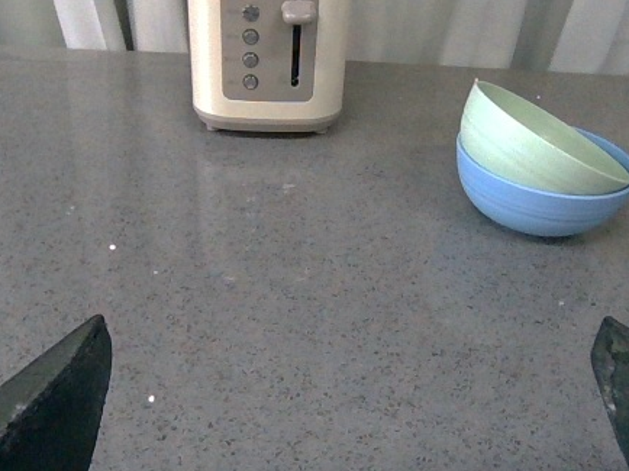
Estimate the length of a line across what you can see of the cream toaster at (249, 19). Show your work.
Physical span: about 14.2 cm
Edges: (189, 18), (347, 23)
Span in pixels = sqrt((347 - 189)^2 + (23 - 18)^2) = 158 px
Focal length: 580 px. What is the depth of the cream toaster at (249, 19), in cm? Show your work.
Depth = focal length * physical span / span in pixels = 580 * 14.2 / 158 = 52.1 cm
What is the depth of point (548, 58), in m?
0.794
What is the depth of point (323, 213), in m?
0.467
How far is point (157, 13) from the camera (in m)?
0.753
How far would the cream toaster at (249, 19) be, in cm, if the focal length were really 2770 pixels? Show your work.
Depth = focal length * physical span / span in pixels = 2770 * 14.2 / 158 = 248.9 cm
